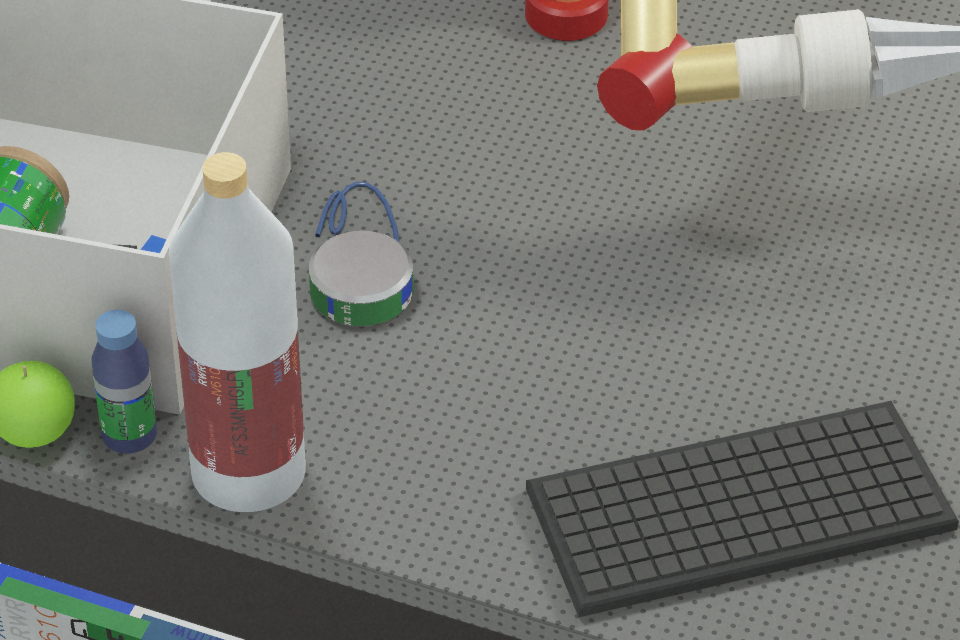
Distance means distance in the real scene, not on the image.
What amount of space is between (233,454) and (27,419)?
0.170 m

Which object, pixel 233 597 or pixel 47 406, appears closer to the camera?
pixel 47 406

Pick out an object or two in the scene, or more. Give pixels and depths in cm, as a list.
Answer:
- keyboard (738, 507): 195.3 cm
- can (361, 278): 209.8 cm

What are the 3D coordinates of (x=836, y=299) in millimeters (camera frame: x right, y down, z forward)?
(294, -17, 2136)

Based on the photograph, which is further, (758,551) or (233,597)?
(233,597)

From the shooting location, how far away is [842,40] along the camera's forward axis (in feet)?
6.705

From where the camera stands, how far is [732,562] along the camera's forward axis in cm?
191.9

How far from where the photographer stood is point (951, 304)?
213.4 cm

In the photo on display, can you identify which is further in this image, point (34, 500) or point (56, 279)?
point (34, 500)

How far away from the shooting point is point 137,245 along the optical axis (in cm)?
216.9

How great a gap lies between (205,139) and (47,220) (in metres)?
0.192

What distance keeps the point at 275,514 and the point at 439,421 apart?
15.7 cm

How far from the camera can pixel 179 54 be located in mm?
2177

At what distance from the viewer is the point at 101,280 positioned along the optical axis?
195.1 cm

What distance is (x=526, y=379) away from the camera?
2.068m

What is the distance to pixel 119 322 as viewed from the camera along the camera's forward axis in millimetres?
1939

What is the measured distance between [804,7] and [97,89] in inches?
26.09

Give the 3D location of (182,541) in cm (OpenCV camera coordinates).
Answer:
(-36.3, 27.0, 316.2)
